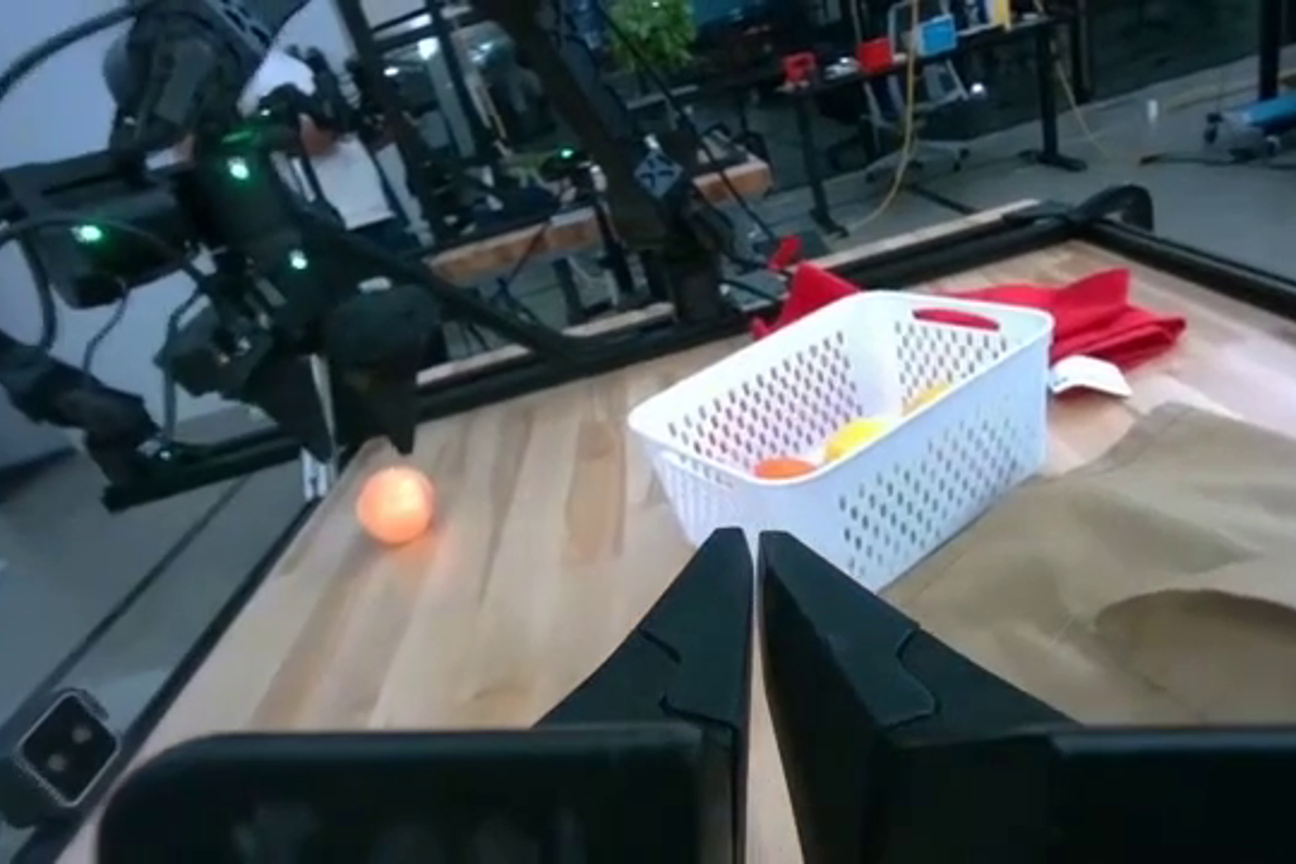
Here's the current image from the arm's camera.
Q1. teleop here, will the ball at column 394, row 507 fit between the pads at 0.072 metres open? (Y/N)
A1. Y

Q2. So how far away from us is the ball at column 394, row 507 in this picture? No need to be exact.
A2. 54 centimetres

